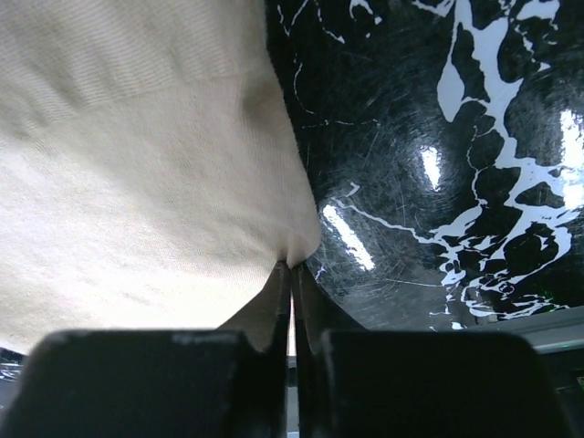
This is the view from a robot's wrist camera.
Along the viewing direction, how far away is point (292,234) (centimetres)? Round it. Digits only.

13

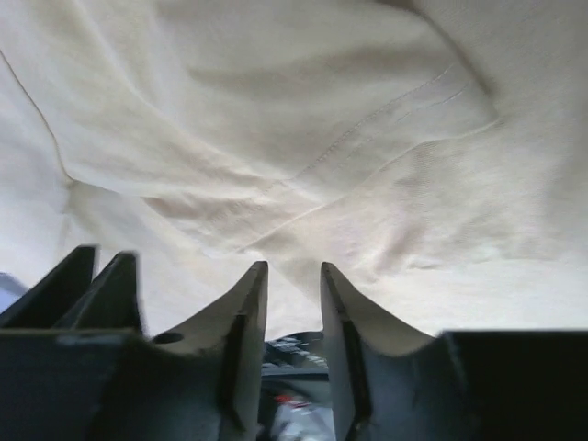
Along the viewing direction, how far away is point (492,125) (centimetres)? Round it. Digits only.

12

